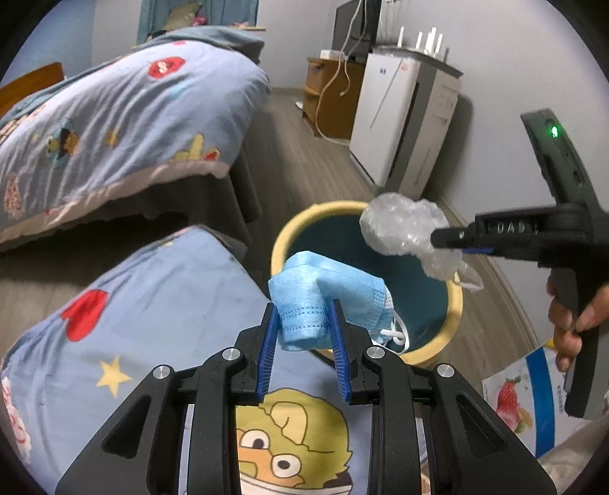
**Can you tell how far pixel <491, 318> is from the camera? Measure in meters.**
0.54 meters or so.

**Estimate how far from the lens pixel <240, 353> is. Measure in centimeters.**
It's about 8 centimeters away.

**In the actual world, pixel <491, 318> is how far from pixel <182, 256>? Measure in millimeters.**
I get 815 millimeters.

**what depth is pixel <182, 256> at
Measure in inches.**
Somewhere near 11 inches.

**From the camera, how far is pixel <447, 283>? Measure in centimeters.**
About 28 centimeters.

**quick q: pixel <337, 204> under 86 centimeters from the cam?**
Yes.

